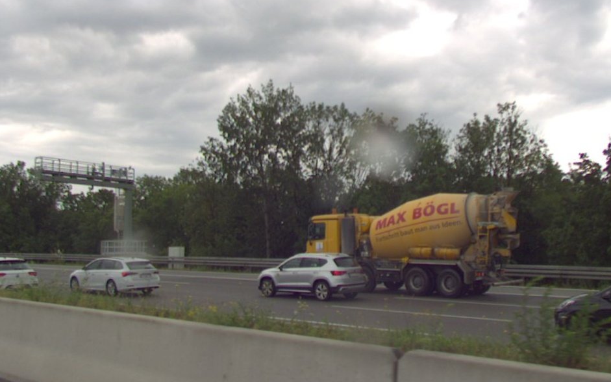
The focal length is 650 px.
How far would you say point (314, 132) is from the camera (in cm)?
6998

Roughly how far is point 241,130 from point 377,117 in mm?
15088

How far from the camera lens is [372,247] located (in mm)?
25829

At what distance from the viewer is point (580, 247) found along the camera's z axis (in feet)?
202

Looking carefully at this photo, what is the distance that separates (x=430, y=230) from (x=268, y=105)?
51.2 metres

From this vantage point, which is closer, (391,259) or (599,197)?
(391,259)

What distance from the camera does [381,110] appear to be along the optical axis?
7135cm

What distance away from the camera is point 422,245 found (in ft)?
78.5

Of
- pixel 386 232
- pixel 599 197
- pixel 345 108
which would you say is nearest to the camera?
pixel 386 232

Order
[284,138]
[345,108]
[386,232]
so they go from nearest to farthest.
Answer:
[386,232] < [284,138] < [345,108]

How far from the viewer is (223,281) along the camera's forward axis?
31.6m

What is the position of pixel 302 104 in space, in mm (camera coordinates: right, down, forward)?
(-293, -8997, 70796)

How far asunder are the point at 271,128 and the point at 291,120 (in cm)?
279

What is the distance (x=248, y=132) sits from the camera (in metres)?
69.1

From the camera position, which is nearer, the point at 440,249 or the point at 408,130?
the point at 440,249

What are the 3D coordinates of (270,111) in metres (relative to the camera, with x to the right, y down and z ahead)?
(-3.65, -8.15, 68.84)

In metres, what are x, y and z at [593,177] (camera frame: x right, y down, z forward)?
(26.68, -1.19, 60.29)

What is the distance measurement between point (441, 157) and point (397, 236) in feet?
146

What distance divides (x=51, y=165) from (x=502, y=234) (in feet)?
127

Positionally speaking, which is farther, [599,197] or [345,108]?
[345,108]

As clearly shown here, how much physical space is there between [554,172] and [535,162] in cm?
293

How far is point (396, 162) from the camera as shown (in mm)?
65955

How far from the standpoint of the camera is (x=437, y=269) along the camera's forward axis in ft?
76.8
